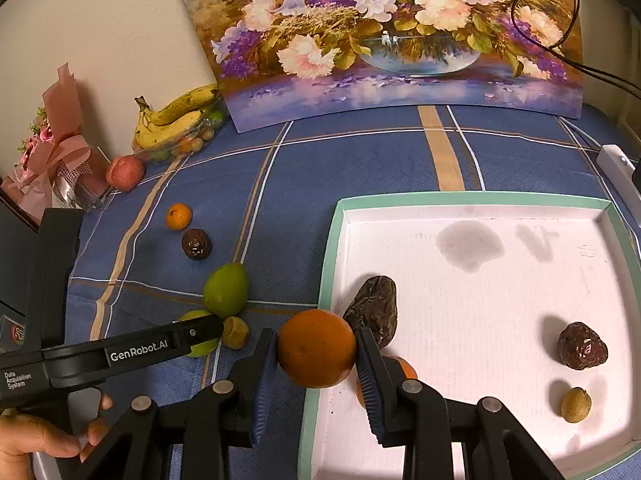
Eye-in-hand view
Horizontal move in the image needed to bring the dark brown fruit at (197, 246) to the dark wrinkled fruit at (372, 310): right.
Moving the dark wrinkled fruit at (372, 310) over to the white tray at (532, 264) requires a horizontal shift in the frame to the right.
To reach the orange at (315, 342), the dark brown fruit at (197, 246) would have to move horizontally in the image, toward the right.
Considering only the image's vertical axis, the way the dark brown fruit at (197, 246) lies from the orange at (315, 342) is up.
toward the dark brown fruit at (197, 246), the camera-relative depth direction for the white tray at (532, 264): farther
